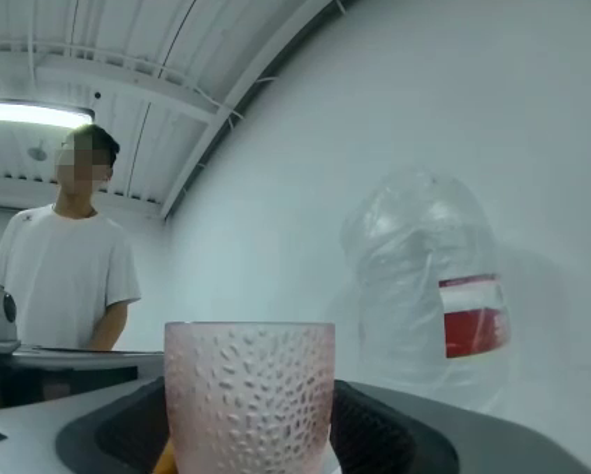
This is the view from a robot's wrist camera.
Prompt: Find the cup and give the pixel.
Response: 249,399

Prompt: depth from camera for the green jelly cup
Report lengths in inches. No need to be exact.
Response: I can't spot any green jelly cup.

